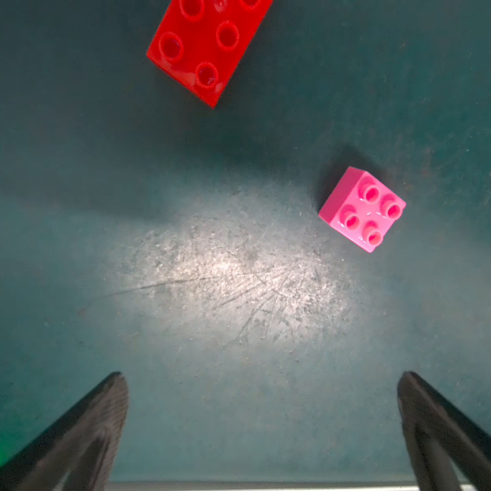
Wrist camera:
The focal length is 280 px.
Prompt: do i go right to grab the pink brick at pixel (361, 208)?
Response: yes

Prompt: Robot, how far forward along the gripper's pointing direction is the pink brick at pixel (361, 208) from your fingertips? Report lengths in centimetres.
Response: The pink brick at pixel (361, 208): 7.2cm.

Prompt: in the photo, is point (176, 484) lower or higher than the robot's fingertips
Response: In the photo, point (176, 484) appears lower than the robot's fingertips.

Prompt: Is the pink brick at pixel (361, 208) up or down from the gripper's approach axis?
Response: You'd move up.

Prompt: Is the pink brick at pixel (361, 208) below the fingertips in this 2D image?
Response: No.

